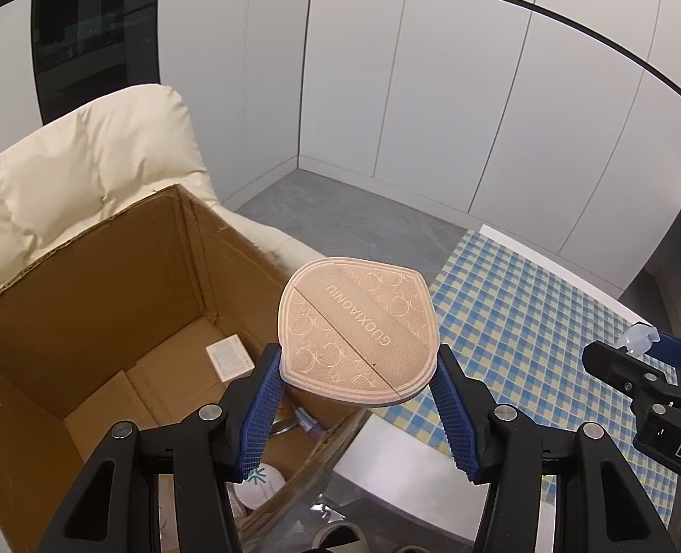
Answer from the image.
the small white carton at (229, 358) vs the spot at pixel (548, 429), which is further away the small white carton at (229, 358)
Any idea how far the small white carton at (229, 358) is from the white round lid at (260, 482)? around 14.5 centimeters
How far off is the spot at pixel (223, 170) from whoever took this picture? around 113.6 centimeters
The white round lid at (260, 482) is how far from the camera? around 27.5 centimeters
